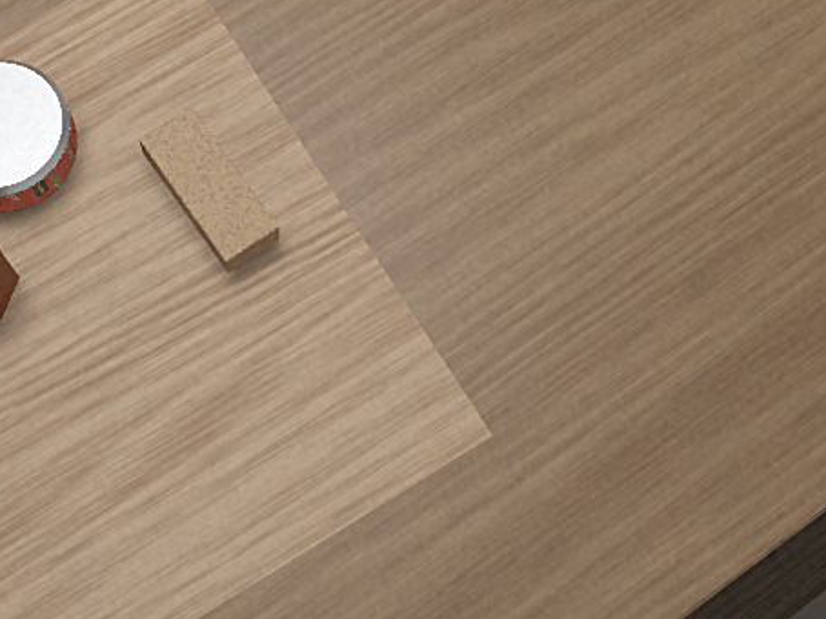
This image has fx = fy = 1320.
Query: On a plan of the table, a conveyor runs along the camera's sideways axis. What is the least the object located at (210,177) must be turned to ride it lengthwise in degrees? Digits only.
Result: 54
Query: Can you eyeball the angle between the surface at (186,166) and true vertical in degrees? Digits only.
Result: 90
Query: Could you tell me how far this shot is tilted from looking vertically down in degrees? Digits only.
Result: 16
